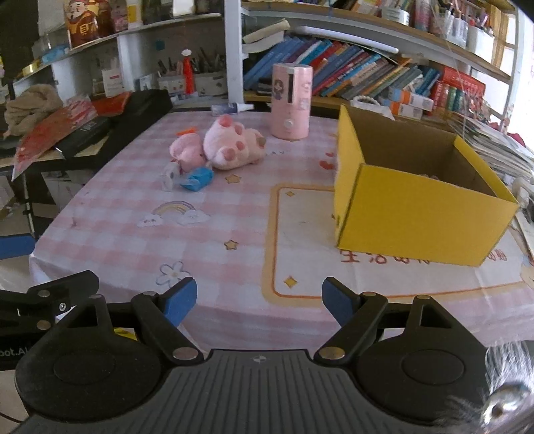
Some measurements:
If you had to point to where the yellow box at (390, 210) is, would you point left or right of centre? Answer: Right
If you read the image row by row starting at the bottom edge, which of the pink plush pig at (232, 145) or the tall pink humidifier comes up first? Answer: The pink plush pig
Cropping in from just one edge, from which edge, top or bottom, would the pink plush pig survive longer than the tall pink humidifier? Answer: Top
